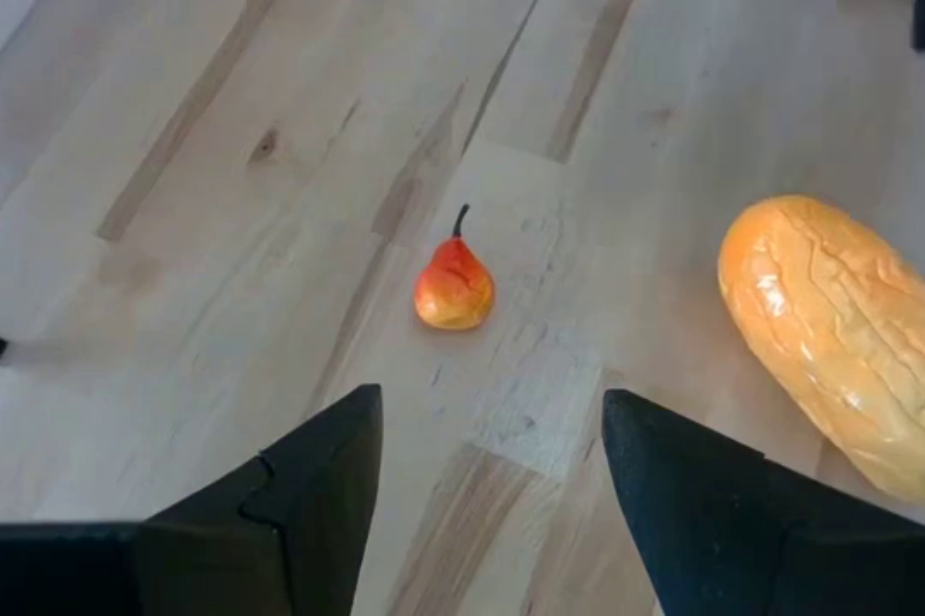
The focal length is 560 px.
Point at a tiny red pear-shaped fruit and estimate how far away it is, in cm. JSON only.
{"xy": [454, 290], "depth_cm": 20.2}
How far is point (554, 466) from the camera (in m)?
0.207
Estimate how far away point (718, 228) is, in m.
0.237
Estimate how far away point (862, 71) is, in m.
0.261
